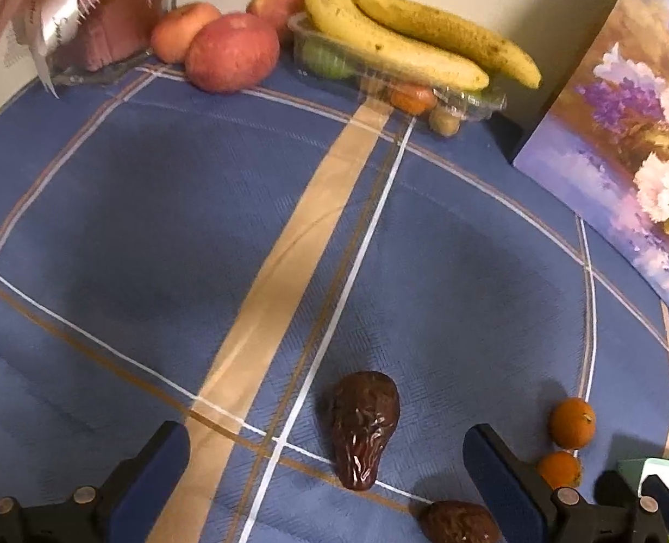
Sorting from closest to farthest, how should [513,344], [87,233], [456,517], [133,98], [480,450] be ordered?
[480,450]
[456,517]
[87,233]
[513,344]
[133,98]

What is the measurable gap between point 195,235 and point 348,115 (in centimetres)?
15.6

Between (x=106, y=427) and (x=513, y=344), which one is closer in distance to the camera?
(x=106, y=427)

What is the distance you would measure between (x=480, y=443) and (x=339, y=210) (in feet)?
0.492

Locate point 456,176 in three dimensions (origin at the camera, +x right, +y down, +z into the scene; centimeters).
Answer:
(9.5, -7.7, 24.2)

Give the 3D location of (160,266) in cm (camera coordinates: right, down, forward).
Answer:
(-9.3, -0.5, 16.1)

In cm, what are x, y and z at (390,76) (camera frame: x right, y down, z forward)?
(4.6, -16.3, 24.0)

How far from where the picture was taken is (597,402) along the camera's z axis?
0.609 ft

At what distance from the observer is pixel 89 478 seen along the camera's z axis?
0.105 m

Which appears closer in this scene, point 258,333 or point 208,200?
point 258,333

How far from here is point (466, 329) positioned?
184 millimetres

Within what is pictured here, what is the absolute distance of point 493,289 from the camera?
0.201 m

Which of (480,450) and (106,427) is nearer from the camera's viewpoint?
(480,450)

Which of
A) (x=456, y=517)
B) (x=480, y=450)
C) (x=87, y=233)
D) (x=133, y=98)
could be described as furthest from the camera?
(x=133, y=98)

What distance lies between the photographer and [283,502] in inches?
4.90

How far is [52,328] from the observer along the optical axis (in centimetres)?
13.3

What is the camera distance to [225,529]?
11.2 centimetres

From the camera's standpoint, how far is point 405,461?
0.144m

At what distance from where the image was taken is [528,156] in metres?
0.263

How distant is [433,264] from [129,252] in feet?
0.582

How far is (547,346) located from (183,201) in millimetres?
254

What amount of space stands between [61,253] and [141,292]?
0.224 feet

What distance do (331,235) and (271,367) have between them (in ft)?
0.267
